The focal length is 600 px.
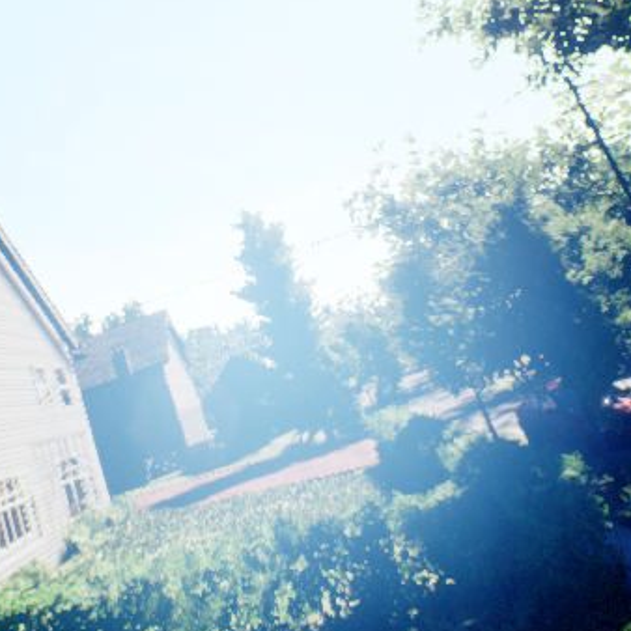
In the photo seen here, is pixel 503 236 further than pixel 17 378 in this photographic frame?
No

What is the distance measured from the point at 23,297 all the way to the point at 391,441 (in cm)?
1357

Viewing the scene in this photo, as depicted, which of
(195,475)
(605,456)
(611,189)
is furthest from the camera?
(611,189)

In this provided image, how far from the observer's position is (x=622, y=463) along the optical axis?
14072mm

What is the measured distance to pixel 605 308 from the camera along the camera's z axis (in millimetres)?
12974

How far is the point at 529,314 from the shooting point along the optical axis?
12.4 m

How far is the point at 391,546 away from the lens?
31.0 feet

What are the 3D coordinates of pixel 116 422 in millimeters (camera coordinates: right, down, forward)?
(-13845, 7231, 40601)

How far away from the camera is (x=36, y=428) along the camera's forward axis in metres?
18.4

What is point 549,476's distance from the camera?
8.64 metres

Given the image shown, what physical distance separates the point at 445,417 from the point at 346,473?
8477 millimetres

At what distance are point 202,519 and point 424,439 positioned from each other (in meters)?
8.46

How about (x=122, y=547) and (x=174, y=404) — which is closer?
(x=122, y=547)

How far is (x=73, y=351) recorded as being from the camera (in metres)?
24.1

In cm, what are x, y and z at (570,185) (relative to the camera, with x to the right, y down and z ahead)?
(1565, -835, 3895)

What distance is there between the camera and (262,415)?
41080 millimetres

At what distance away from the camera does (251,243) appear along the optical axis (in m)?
36.3

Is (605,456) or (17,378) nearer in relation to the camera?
(605,456)

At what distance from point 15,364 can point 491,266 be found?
14503 millimetres

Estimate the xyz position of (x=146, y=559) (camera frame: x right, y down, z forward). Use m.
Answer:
(-4.48, 6.24, 15.78)

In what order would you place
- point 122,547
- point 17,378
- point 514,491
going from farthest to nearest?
point 17,378 → point 122,547 → point 514,491

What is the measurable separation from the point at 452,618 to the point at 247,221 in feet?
96.6

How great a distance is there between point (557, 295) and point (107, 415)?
3476cm
